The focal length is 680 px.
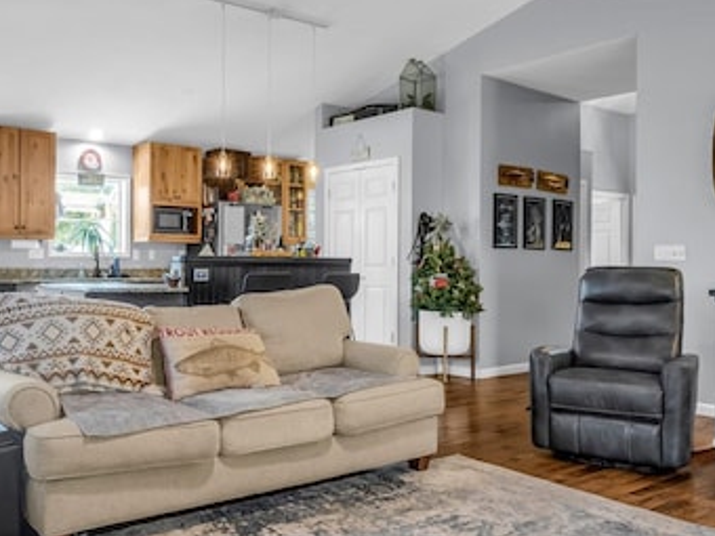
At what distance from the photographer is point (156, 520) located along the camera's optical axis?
8.78 feet

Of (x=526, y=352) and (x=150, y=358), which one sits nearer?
(x=150, y=358)

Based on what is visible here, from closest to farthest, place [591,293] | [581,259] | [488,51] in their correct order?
1. [591,293]
2. [488,51]
3. [581,259]

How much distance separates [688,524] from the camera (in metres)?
3.04

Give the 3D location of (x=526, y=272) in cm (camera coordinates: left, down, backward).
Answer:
(-163, 4, -715)

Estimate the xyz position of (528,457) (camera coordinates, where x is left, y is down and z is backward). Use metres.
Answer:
(-0.92, 1.05, -3.98)

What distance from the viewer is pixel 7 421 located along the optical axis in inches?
92.1

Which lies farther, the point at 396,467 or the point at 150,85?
the point at 150,85

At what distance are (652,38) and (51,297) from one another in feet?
15.6

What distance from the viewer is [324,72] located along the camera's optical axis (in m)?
6.78

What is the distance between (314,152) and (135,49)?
9.86ft

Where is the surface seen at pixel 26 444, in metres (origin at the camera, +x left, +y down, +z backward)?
(1.18, 0.63, -2.27)

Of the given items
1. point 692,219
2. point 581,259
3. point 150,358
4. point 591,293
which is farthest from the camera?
point 581,259

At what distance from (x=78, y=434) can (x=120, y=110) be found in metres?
4.89

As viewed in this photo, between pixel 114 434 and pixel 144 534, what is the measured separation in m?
0.47

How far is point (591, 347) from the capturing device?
4301mm

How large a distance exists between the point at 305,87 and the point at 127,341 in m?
4.60

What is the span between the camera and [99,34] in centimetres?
513

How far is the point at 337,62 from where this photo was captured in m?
6.65

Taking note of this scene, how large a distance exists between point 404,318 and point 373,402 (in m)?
3.64

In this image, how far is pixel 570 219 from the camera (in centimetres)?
773

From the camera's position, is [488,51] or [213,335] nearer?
[213,335]

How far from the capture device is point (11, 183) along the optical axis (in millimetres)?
6271
